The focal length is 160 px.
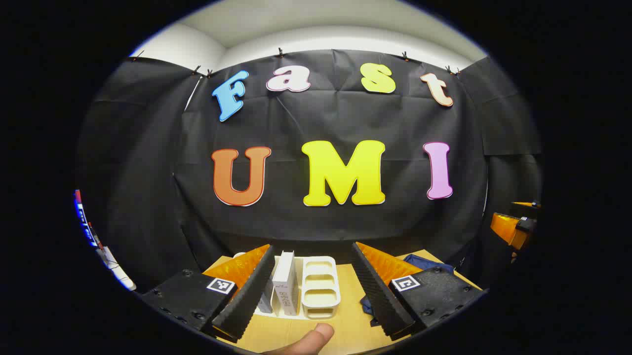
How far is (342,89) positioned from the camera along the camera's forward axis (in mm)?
589

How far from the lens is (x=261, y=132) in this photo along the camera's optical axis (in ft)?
2.01

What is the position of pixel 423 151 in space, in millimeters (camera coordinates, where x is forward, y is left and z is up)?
(561, -482, 142)

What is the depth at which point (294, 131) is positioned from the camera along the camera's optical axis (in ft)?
1.98

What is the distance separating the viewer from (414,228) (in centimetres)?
58.1

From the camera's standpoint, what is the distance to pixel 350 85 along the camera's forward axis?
57.9 centimetres

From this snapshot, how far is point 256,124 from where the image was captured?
61.3cm

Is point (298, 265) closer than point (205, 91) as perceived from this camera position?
Yes

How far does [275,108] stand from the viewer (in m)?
0.61

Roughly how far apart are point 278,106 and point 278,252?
2.377 ft

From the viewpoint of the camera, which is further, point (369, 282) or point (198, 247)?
point (198, 247)

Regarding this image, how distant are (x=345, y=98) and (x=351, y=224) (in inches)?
23.88

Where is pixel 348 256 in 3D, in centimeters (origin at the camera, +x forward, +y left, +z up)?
(59.1, -14.3, -37.9)

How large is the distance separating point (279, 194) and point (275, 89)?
553mm

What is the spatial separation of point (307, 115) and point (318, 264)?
25.04 inches

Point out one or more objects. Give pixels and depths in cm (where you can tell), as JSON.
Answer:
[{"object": "counter", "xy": [345, 325]}, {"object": "upright books", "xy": [286, 281], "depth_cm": 26.4}, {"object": "white bookshelf", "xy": [321, 291], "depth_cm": 31.5}]

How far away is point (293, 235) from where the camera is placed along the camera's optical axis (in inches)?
23.27

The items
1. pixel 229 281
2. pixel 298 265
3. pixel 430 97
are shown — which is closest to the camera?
pixel 229 281
